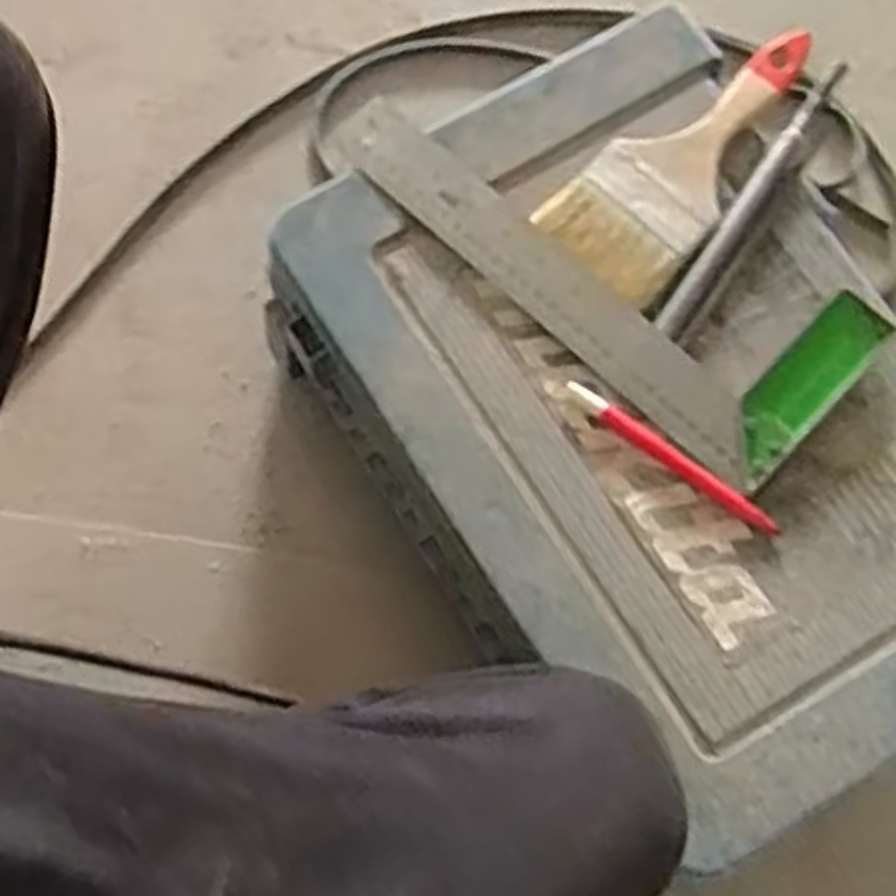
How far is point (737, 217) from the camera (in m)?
0.649
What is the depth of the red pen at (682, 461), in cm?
62.2
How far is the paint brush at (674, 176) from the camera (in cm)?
65.8
